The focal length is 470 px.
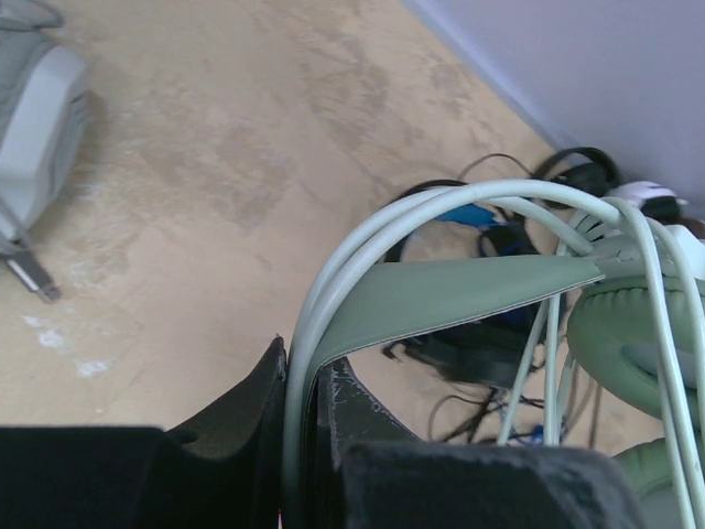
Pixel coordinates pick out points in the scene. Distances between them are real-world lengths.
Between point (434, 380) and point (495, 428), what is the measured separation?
0.111 m

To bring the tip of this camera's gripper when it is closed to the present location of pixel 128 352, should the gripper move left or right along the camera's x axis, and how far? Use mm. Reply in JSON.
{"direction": "left", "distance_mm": 167}

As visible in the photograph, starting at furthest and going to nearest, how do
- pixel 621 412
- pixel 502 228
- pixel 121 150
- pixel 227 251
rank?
pixel 621 412 → pixel 502 228 → pixel 227 251 → pixel 121 150

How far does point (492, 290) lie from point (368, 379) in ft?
1.191

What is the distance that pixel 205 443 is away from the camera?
0.067 m

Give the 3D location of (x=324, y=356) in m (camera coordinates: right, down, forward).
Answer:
(-0.007, 0.023, 0.118)

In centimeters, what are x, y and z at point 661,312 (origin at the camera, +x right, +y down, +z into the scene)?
(10.0, 1.6, 15.6)

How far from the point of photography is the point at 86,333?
0.356 meters

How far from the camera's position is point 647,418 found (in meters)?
0.715

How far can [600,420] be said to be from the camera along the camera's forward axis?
66.0 centimetres

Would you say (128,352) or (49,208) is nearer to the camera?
(49,208)

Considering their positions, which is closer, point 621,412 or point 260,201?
point 260,201

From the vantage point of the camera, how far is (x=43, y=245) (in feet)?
1.127

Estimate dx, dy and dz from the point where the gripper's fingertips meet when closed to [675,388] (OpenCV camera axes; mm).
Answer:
(116, 13, 6)

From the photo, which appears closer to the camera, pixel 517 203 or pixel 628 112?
pixel 517 203

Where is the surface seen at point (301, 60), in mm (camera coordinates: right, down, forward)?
(-49, -193, 447)

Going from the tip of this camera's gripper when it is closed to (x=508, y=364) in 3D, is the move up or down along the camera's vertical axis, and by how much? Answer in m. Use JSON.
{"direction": "down", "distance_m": 0.066}

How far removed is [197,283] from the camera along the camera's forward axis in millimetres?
398

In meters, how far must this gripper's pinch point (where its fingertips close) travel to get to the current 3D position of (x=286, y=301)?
0.294

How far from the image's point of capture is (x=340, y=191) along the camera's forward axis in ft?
1.527

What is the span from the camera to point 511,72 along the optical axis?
562mm

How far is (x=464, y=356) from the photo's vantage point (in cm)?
44.5

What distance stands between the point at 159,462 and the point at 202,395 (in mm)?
396

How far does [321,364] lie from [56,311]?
0.317 metres

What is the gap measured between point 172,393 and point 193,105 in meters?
0.243

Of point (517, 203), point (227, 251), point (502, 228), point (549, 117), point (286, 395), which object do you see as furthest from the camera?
point (549, 117)
